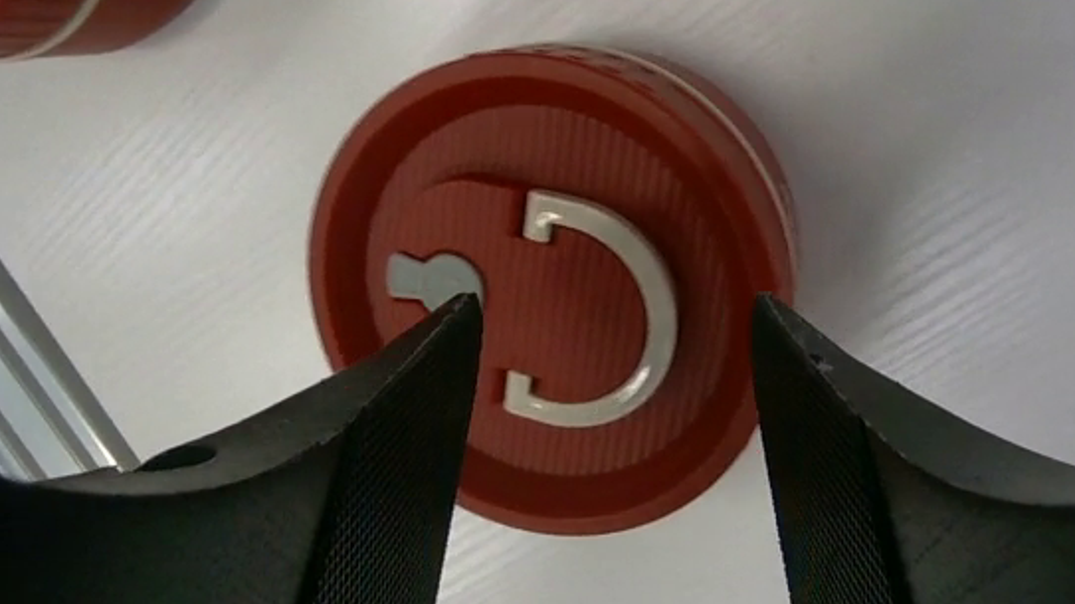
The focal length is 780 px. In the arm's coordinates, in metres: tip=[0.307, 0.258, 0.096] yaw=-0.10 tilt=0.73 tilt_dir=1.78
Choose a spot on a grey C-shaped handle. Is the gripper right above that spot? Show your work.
Grey C-shaped handle: pixel (666, 313)
Spot straight below the gripper: (633, 281)
Error right in the image: about 0.008 m
Error up in the image: about -0.007 m
Image right, in the arm's axes = (cos(yaw), sin(yaw)) = (cos(-0.10), sin(-0.10)) = (0.995, -0.100)
Image up, in the arm's axes = (-sin(yaw), cos(yaw)) = (0.100, 0.995)
Move = error right * image right + error up * image up = 0.008 * (0.995, -0.100) + (-0.007) * (0.100, 0.995) = (0.007, -0.008) m
Goal = tip + move = (0.307, 0.258) + (0.007, -0.008) = (0.314, 0.250) m
Length of the move = sqrt(0.007^2 + (-0.008)^2) = 0.011 m
Lined up (within 0.02 m)? 0.011 < 0.02, so yes
